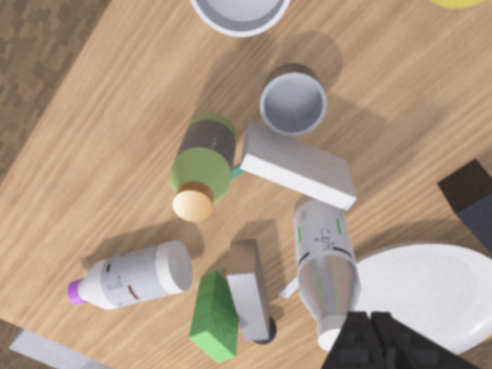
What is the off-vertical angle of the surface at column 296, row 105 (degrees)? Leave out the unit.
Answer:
90
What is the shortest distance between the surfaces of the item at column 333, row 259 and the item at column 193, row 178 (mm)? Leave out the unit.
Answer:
93
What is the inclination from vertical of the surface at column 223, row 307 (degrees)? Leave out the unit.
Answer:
0
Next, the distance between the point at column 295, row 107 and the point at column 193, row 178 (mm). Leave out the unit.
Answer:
128
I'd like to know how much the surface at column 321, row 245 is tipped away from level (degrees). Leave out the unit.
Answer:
90
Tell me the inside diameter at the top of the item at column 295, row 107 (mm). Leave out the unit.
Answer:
51
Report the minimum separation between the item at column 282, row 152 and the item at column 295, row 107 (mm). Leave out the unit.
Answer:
13
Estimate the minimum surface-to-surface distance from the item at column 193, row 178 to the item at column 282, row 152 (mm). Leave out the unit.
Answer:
7
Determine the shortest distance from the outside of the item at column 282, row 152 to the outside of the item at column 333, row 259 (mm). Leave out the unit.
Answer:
27
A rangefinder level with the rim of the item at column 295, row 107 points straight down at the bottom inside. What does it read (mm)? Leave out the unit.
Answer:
28
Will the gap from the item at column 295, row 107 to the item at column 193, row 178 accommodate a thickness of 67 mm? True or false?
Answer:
false
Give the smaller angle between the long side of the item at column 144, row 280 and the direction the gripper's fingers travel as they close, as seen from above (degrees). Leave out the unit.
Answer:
19
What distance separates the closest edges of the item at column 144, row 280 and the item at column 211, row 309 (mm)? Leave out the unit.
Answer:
22
